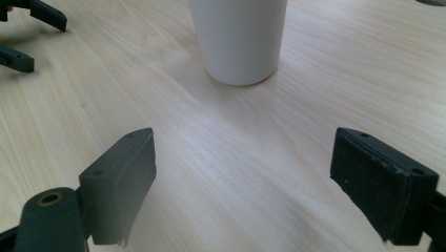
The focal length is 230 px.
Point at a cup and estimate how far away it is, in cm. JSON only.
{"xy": [239, 39], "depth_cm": 16.3}
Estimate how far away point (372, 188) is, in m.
0.07
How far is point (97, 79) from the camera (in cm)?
23.8
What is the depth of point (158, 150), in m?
0.18
